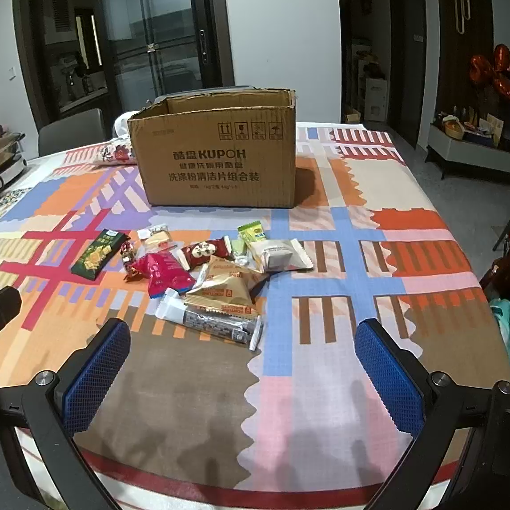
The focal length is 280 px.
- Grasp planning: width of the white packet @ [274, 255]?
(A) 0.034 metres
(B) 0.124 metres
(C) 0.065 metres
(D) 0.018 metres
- (A) 0.034 metres
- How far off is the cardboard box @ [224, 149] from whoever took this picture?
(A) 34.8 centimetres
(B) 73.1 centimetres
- (A) 34.8 centimetres
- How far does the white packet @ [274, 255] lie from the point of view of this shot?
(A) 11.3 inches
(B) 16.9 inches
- (A) 11.3 inches
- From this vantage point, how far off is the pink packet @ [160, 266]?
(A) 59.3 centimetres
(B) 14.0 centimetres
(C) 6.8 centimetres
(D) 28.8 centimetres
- (D) 28.8 centimetres
